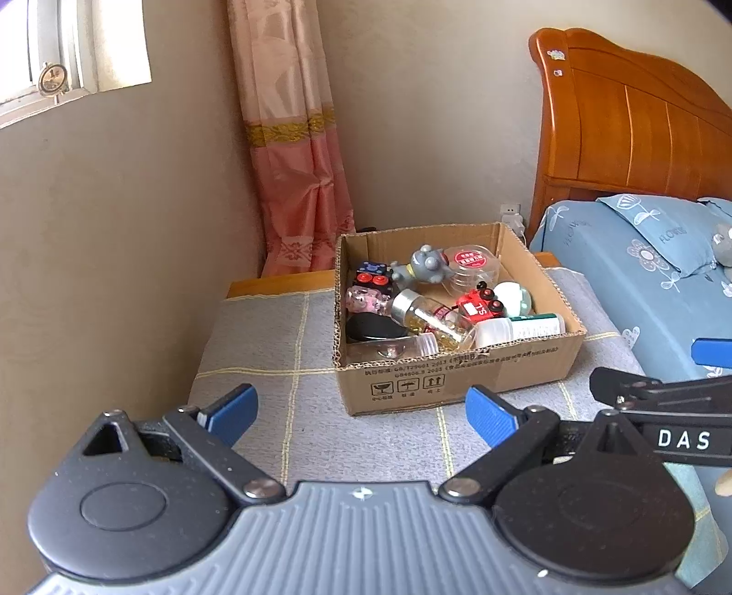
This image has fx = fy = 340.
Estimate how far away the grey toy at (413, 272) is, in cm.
42.9
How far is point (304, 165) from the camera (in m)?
0.782
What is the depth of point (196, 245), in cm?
54.4
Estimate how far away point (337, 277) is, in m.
0.402
